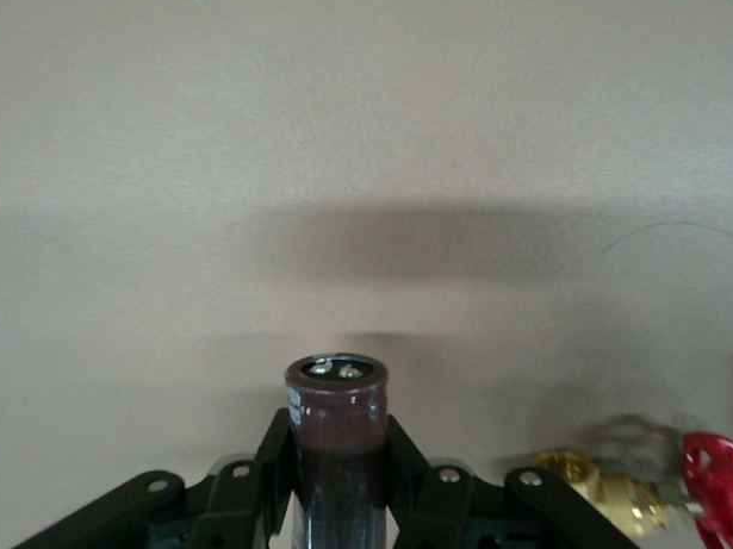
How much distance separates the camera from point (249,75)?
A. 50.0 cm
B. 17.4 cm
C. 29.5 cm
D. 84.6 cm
B
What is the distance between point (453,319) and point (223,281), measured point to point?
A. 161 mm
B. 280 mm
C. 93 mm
C
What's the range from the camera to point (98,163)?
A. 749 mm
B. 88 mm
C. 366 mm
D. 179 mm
D
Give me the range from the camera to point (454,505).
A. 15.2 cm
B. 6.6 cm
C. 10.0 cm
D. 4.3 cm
C
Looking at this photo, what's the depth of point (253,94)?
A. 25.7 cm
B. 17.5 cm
B
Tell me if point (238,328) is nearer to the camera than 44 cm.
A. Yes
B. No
A
